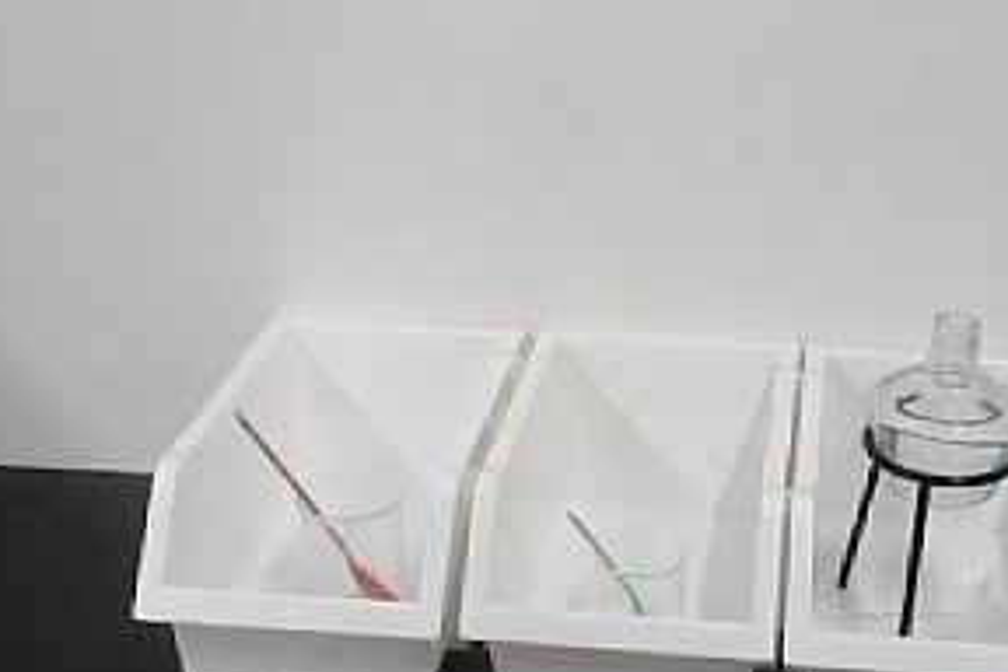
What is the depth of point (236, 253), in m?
1.024
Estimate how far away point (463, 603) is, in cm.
85.5
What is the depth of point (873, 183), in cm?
95.4
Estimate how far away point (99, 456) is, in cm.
109.1
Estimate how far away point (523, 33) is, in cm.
94.6
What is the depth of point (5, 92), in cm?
100.6
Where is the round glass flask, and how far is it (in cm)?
(946, 439), 88.1 cm
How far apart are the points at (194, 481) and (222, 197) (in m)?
0.202
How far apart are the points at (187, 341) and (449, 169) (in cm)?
20.5
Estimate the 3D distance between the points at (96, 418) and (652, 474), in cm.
35.4
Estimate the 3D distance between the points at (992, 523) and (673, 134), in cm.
29.4
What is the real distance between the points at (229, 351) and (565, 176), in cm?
24.0
